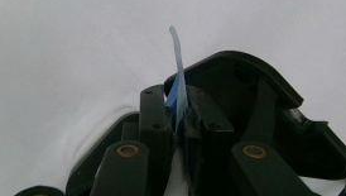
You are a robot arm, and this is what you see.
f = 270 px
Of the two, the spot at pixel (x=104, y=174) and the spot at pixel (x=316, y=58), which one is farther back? the spot at pixel (x=316, y=58)
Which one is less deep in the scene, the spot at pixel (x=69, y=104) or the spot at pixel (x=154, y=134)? Going with the spot at pixel (x=154, y=134).
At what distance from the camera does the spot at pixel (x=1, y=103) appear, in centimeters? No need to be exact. Looks like 21 centimeters.
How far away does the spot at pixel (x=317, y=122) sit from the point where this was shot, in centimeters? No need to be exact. Roughly 11 centimeters.
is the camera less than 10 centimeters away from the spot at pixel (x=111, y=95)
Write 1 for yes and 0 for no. 0
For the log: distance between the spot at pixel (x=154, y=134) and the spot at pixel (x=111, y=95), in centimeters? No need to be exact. They're about 16 centimeters apart.
